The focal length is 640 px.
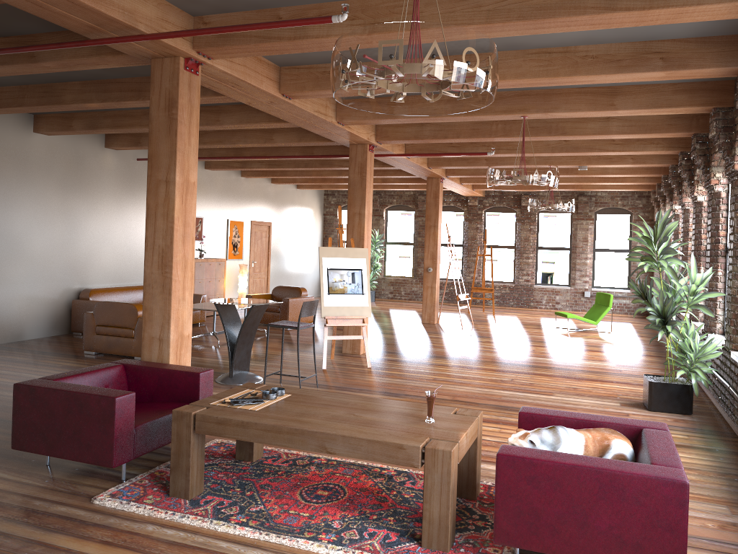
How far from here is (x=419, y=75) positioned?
2.70m

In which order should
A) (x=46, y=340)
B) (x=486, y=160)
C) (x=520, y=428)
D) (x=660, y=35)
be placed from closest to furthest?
1. (x=520, y=428)
2. (x=660, y=35)
3. (x=46, y=340)
4. (x=486, y=160)

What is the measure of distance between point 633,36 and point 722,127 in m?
1.92

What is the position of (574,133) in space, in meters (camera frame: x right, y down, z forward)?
(2.68, -1.49, 8.32)

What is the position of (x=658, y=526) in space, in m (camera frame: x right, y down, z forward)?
(1.31, 1.26, 2.89)

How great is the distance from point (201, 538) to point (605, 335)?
35.0ft

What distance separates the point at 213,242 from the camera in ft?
46.4

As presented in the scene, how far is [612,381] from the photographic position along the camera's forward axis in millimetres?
8020

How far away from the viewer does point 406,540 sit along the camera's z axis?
3.44 metres

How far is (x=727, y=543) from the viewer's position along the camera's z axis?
3581 millimetres

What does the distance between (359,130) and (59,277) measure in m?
5.43

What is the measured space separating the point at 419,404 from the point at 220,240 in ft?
35.6

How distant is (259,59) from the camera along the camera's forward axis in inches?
241

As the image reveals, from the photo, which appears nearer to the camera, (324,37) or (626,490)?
(626,490)

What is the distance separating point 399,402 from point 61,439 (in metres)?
2.21

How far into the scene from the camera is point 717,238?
7.67 m

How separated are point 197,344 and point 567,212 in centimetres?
677

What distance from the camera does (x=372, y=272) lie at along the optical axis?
18455mm

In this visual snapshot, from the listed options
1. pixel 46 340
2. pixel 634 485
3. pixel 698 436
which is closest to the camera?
pixel 634 485

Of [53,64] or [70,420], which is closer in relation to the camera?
[70,420]

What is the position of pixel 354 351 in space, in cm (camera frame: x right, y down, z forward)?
(-21, 152, 935)

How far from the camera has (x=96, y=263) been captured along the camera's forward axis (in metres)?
10.9

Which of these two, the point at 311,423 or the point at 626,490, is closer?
the point at 626,490
